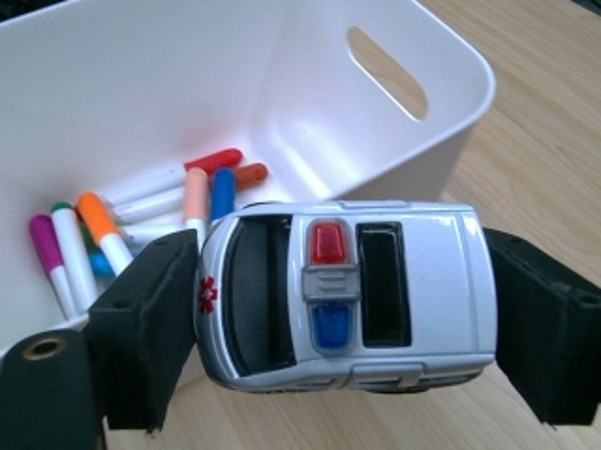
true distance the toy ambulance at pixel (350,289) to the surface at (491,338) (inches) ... 1.1
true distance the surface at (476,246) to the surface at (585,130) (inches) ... 13.9
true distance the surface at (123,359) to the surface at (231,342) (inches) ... 0.9
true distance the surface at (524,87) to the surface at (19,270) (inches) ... 17.0
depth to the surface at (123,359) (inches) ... 2.6
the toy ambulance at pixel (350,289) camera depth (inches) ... 2.9
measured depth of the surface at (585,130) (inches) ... 13.8
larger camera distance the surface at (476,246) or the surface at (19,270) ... surface at (19,270)
